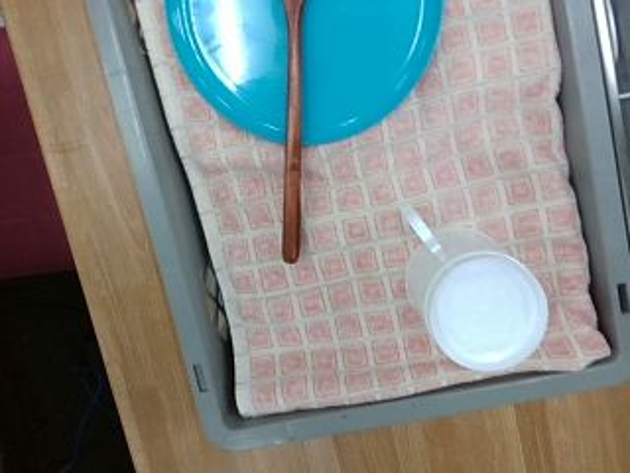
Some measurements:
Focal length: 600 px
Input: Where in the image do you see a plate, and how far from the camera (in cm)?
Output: (x=355, y=69), 39 centimeters
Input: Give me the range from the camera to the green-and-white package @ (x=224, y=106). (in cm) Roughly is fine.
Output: I don't see the green-and-white package anywhere in the frame.
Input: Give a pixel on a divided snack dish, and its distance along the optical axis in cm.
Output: I'd need a view that shows the divided snack dish, and this one doesn't.
